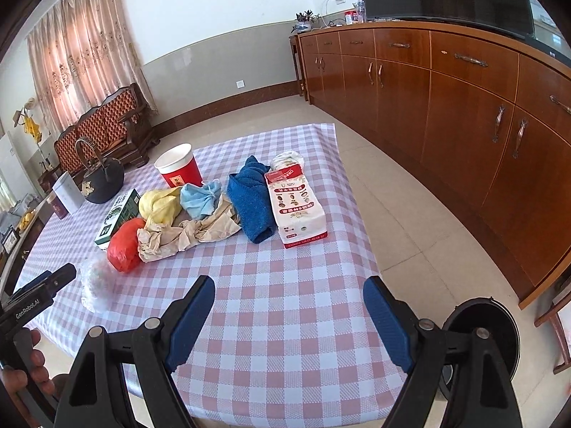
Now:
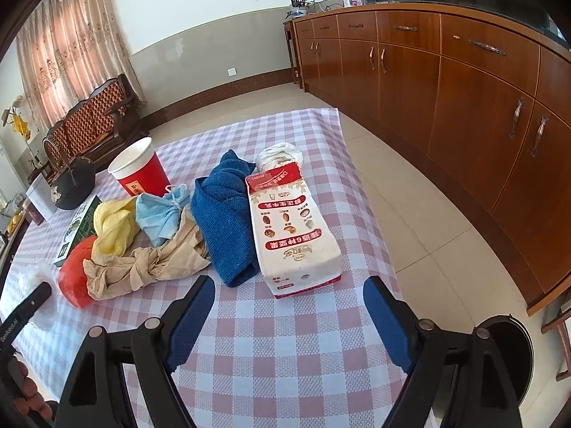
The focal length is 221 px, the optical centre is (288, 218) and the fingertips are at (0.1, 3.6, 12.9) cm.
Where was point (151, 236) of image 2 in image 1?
[192, 214]
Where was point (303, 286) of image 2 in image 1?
[302, 237]
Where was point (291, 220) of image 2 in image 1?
[295, 198]
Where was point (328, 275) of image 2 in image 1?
[318, 229]
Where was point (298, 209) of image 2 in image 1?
[300, 192]
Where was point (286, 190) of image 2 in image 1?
[292, 182]
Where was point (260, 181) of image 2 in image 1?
[274, 176]
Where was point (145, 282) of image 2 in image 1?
[191, 242]
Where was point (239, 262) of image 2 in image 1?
[261, 226]
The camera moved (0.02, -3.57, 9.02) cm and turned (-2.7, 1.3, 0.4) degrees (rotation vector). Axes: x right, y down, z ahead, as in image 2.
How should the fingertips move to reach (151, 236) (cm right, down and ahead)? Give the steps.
In image 1: (192, 214)
Lens distortion: too large to triangulate
Depth by eye ≈ 19.2 cm
Right of the camera ≈ -13.9 cm
Down from the camera ≈ 1.9 cm
From the fingertips = (right, down, depth) - fingertips = (-13.9, 1.9, 19.2) - (0.1, 3.6, 12.9) = (-14.0, -1.7, 6.3) cm
Would the fingertips close on that exact spot? no
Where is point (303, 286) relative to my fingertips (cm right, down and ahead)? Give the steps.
In image 1: (302, 237)
Lens distortion: small
Without the rotation = (302, 237) rotated by (2.7, -1.3, -0.4) degrees = (297, 226)
Disparity in y = 226 - 286 = -60 px
Pixels from centre = 226 - 218 = 8 px
Depth = (focal length · move down - pixels from centre · move ahead) / disparity = (221 · (-3.57) - 8 · 9.02) / (-60) = (-788.97 - 72.16) / (-60) = -861.13 / (-60) = 14.4 cm
Right of the camera ≈ 1.0 cm
Down from the camera ≈ 4.6 cm
From the fingertips = (right, down, depth) - fingertips = (1.0, 4.6, 14.4) - (0.1, 3.6, 12.9) = (0.9, 1.0, 1.5) cm
Would the fingertips close on that exact spot? maybe
